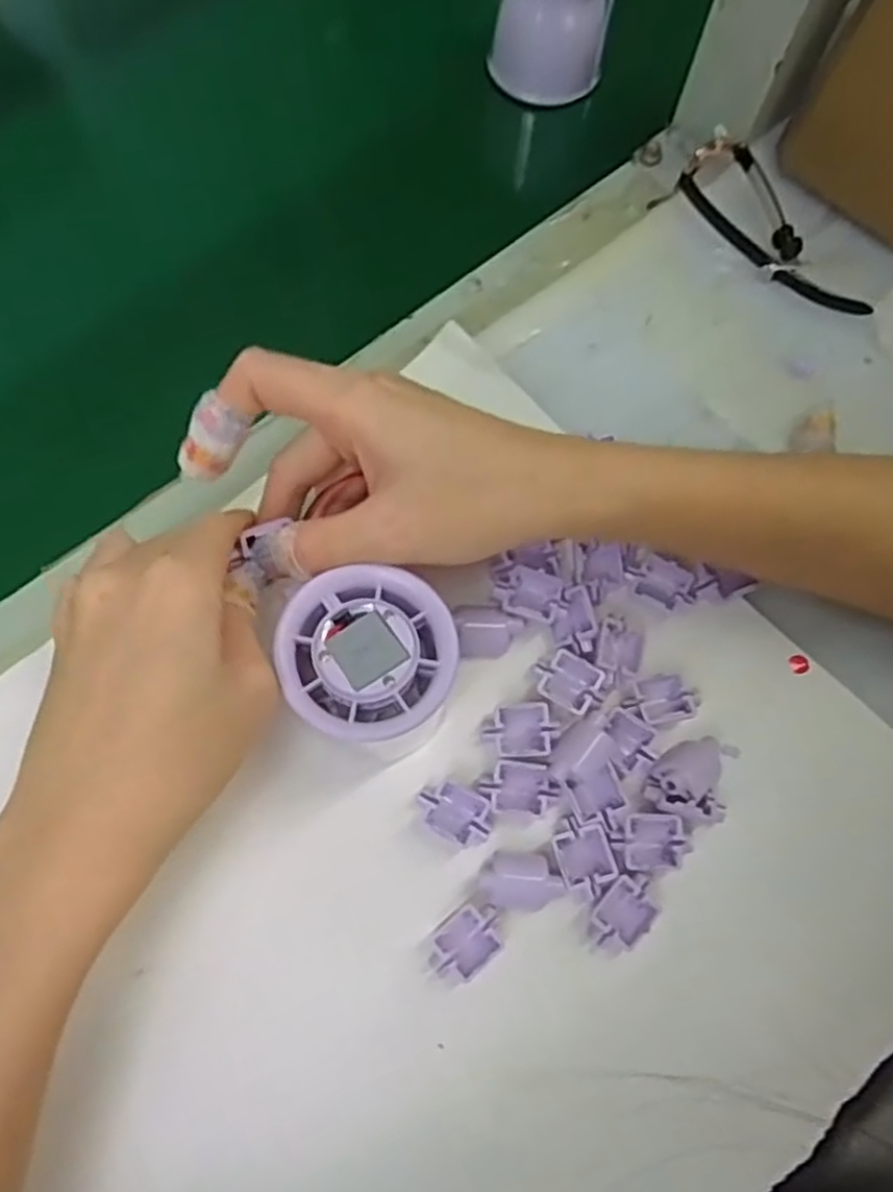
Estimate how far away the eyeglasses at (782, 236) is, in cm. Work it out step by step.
Endpoints: (707, 141), (856, 316)
Real size ≈ 10.4 cm
Size in pixels = √((856 - 707)² + (316 - 141)²) = 230 px
Focal length ≈ 780 px
Distance from the camera = focal length · real size / size in pixels = 780 · 10.4 / 230 = 35.3 cm
